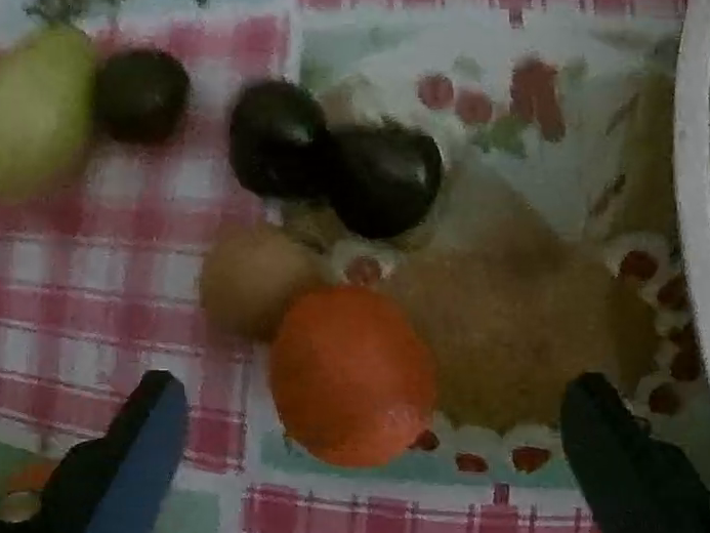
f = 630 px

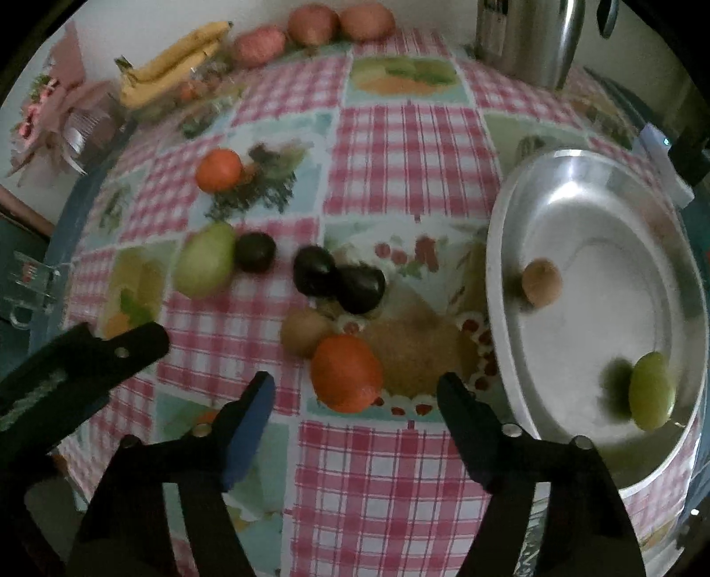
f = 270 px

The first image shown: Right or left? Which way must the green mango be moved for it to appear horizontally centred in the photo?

Right

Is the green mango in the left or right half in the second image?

Left

